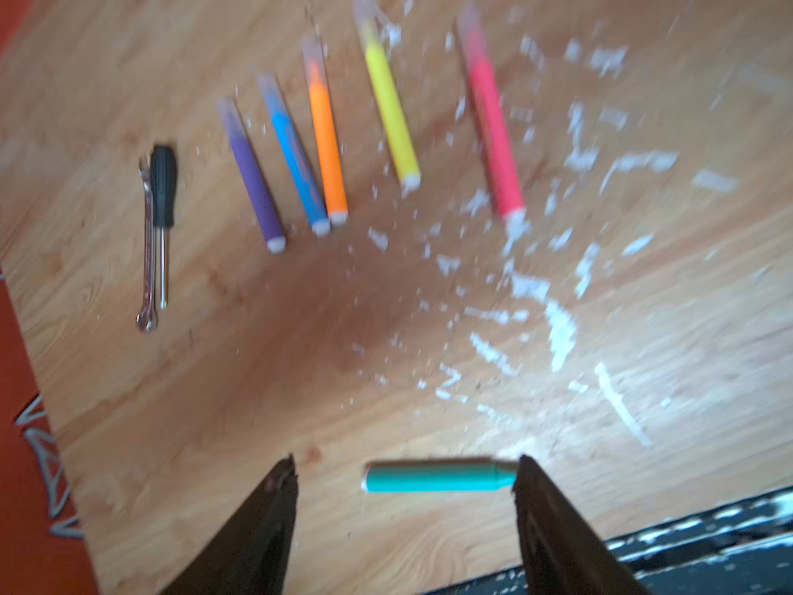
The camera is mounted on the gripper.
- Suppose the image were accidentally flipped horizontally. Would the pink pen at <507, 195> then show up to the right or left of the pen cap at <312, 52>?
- Left.
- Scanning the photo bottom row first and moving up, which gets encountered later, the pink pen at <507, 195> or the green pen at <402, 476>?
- The pink pen.
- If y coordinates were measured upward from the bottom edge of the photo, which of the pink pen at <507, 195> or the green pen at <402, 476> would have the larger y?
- The pink pen.
